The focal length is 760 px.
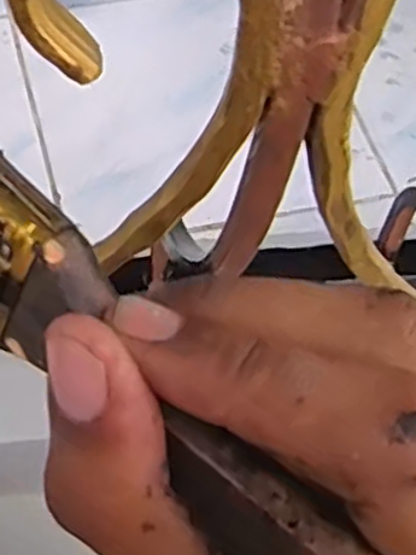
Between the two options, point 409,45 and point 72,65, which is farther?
point 409,45

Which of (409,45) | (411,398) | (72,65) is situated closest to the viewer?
(411,398)

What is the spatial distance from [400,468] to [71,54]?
10.7 centimetres

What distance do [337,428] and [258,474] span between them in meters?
0.017

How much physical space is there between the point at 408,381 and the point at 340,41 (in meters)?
0.083

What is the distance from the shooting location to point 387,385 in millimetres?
109

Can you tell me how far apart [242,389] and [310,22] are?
0.085m

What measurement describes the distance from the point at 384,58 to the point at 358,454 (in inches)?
30.09

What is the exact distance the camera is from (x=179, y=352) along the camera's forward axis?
0.113 meters

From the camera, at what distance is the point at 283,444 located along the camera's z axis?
0.109 meters

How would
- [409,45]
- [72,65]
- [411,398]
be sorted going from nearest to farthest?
[411,398], [72,65], [409,45]

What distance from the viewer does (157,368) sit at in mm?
113

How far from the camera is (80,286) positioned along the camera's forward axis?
12.2cm

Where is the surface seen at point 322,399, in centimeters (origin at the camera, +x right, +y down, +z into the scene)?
(1.6, 1.7, 10.8)

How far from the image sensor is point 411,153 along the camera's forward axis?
75.0 cm

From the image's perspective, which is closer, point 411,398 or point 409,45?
point 411,398

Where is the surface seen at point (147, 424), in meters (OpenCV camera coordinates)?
(-0.009, 0.022, 0.113)

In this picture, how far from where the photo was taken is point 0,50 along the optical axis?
0.770 m

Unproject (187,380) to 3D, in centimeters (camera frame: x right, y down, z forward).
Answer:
(-0.3, 1.5, 11.2)

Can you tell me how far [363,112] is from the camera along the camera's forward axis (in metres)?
0.771

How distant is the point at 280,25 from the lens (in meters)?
0.161

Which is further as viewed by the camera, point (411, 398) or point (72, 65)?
point (72, 65)

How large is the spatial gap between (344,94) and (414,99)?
65.2cm
